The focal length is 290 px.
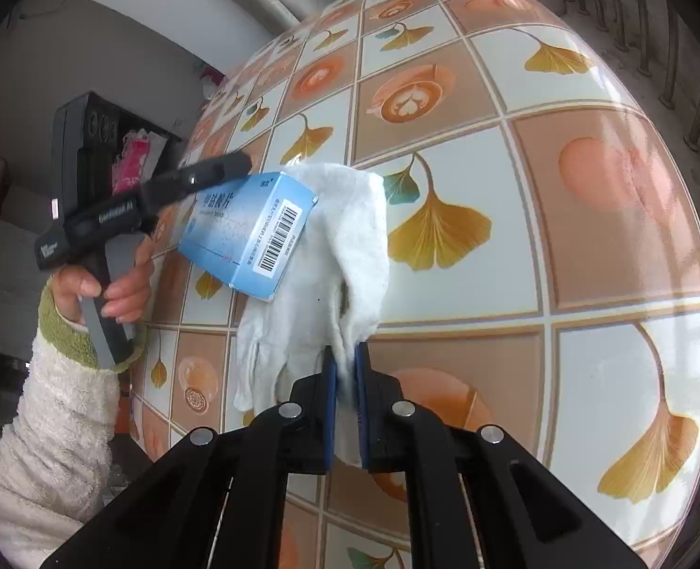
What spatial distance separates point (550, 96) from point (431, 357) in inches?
5.84

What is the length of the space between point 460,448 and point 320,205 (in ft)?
0.429

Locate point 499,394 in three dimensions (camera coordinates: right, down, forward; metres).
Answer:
(0.055, 0.041, 0.091)

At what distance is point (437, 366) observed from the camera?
0.357 feet

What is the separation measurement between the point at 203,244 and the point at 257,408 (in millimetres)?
110

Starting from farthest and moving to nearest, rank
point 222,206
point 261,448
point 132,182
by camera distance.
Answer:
point 132,182
point 222,206
point 261,448

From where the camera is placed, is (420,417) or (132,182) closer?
(420,417)

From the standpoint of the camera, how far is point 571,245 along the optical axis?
0.282ft

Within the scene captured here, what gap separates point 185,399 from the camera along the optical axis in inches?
8.47

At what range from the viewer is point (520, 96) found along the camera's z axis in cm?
10.9

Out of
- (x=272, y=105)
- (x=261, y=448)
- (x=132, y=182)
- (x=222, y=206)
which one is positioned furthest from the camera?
(x=132, y=182)

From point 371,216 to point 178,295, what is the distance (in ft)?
0.773

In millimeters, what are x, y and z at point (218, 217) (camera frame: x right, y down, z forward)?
(-86, -44, 172)

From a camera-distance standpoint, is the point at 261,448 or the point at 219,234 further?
the point at 219,234

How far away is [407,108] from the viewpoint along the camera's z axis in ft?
0.511

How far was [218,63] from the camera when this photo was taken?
2.485ft

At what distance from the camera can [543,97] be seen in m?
0.101

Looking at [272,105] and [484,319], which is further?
[272,105]

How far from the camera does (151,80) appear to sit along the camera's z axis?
4.053 ft

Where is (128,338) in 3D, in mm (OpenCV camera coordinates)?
(-187, 46, 187)

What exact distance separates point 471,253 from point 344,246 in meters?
0.056

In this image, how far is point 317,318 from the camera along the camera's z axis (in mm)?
137

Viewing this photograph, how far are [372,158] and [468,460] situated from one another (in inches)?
6.26
